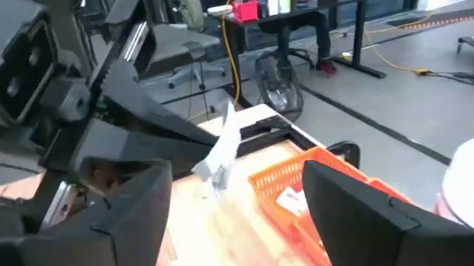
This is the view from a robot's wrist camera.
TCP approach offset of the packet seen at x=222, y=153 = 0.8 inches
